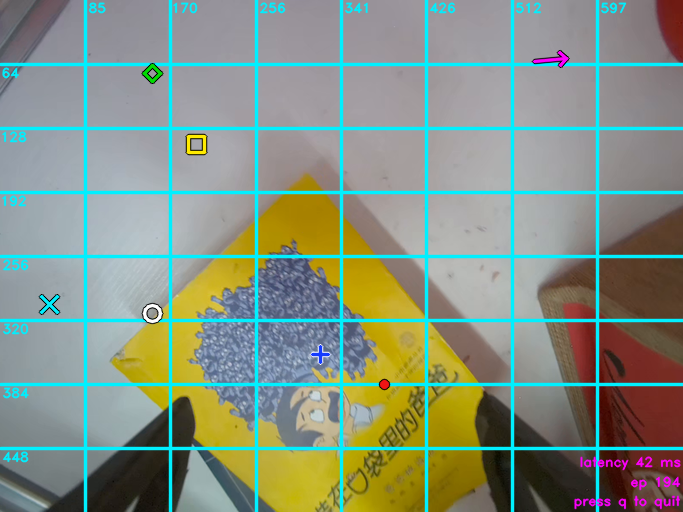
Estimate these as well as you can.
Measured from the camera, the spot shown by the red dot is seventeen centimetres away.
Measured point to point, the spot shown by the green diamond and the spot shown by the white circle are fourteen centimetres apart.
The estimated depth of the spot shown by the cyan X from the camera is seventeen centimetres.
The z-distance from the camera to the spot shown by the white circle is eighteen centimetres.
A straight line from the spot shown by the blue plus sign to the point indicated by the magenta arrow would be twenty-five centimetres long.
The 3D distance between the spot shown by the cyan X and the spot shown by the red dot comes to twenty-one centimetres.
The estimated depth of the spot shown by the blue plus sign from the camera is sixteen centimetres.
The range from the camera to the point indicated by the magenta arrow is twenty centimetres.
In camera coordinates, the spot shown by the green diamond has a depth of sixteen centimetres.
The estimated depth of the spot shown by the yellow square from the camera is seventeen centimetres.
